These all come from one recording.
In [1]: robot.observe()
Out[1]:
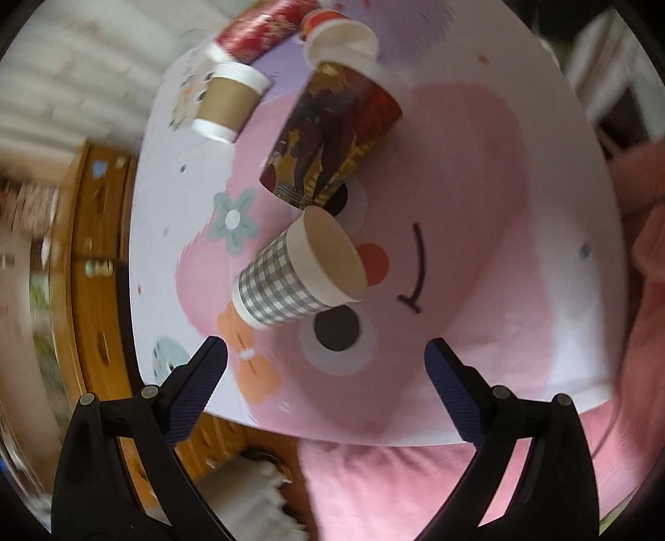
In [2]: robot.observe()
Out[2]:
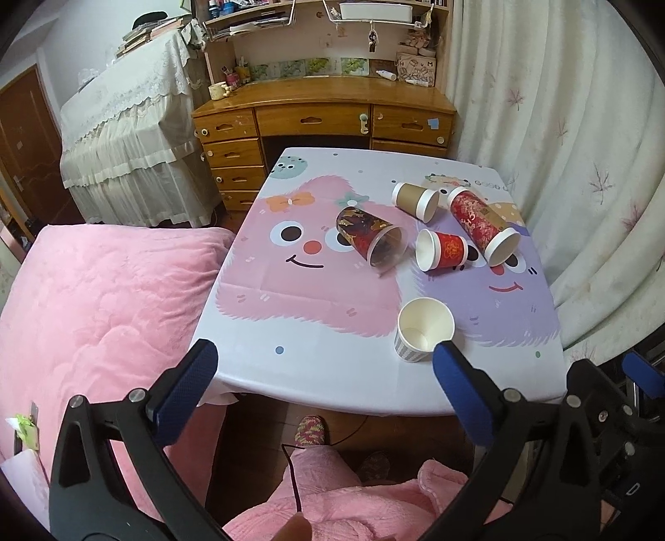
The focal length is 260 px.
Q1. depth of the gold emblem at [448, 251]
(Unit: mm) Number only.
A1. 418

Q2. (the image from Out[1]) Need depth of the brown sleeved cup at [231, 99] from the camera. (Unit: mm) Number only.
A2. 268

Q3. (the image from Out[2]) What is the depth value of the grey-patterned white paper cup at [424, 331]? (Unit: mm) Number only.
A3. 381

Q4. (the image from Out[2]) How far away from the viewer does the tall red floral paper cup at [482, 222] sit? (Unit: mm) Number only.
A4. 438

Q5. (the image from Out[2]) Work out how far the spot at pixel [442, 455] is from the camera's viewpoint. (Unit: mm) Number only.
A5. 758

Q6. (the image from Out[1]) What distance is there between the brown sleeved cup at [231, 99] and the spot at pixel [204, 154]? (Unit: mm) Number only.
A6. 121

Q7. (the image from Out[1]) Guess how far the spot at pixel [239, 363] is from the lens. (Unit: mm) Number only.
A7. 315

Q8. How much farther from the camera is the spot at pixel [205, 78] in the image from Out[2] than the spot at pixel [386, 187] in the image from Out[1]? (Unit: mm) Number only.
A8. 804

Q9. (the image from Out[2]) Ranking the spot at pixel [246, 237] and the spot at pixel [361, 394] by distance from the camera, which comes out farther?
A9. spot at pixel [246, 237]

